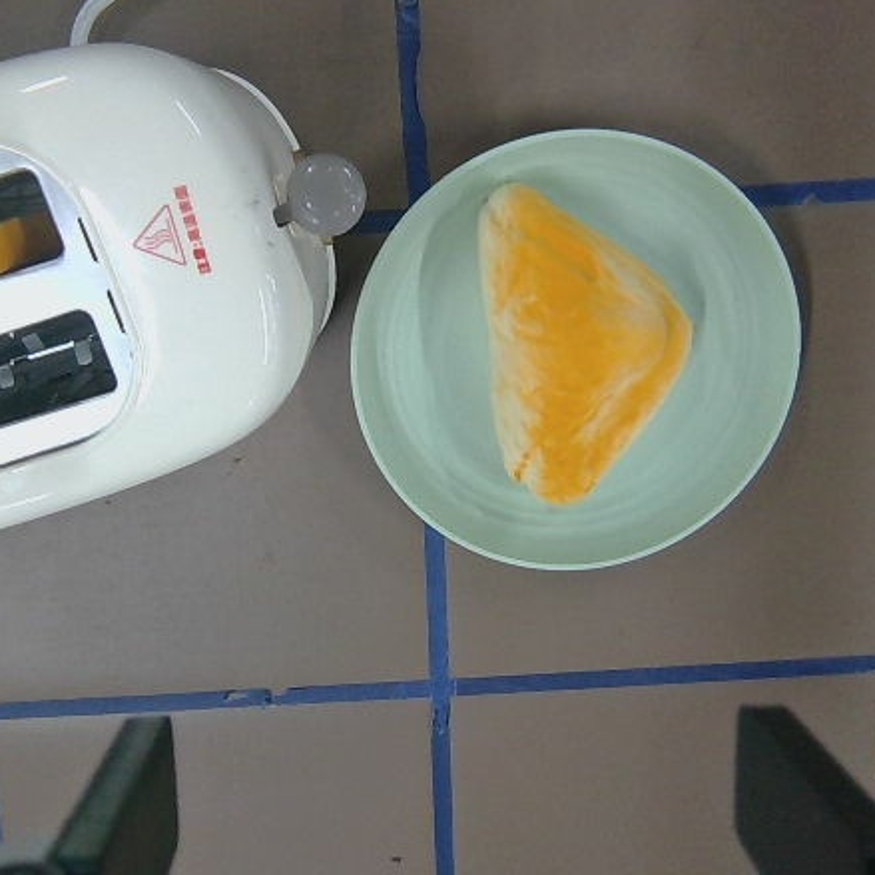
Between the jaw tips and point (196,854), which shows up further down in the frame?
point (196,854)

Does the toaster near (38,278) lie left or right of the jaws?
left

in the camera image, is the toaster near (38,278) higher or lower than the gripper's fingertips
higher

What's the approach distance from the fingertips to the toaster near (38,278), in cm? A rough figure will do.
12

